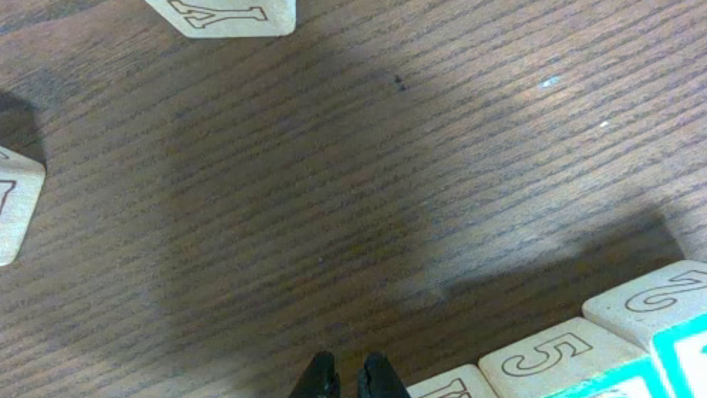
how far away is the surface at (68,313) from the surface at (682,358)
Answer in millimetres. Reply in plain English.
Straight-line distance, the surface at (682,358) to the surface at (68,313): 145 millimeters.

In this picture, how far from the camera is the surface at (298,105), in millimetres? Reply in plain English.
The photo places the surface at (298,105) at a depth of 122 millimeters.

If I'm looking through this camera, how far away is the surface at (682,358), in millimetres? Reply in plain English.
The camera's distance to the surface at (682,358) comes out to 89 millimeters.

